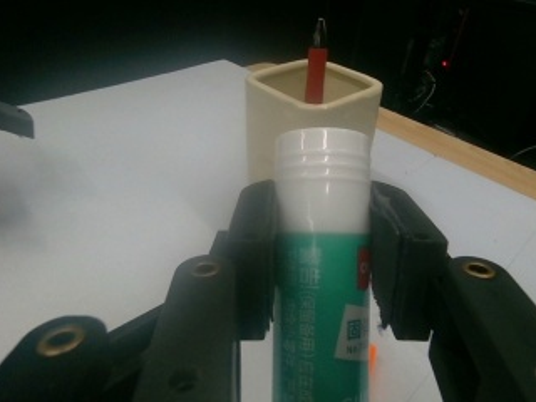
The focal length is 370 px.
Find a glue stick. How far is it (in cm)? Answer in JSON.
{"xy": [322, 170], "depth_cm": 8.8}
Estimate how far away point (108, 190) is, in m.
0.325
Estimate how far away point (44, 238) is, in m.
0.274
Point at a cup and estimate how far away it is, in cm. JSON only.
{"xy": [280, 113], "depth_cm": 24.3}
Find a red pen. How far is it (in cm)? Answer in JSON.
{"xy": [317, 51], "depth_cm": 21.7}
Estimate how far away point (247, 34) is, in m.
1.313
